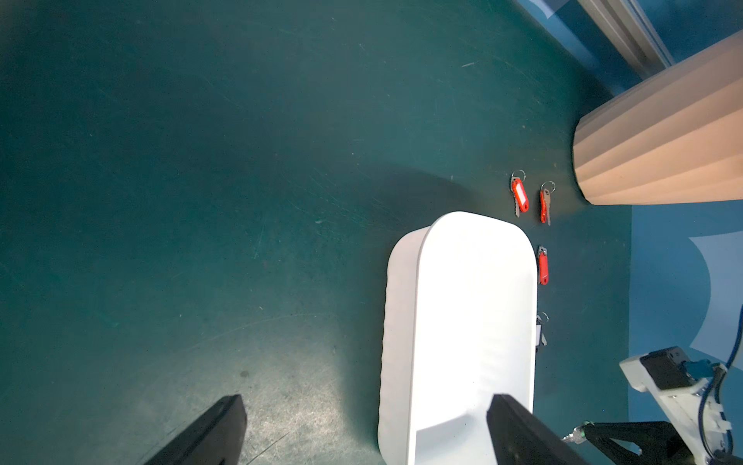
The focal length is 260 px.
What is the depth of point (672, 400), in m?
0.25
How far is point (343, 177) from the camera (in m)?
0.24
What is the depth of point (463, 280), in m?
0.30
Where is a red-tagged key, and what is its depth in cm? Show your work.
Location: (543, 260)
Endpoints: (541, 246), (544, 284)
Apparent size = √((544 − 541)² + (284 − 246)²) = 38 px
Actual size ≈ 5.4 cm
Depth = focal length × actual size ÷ apparent size = 260 × 5.4 ÷ 38 = 36.9 cm
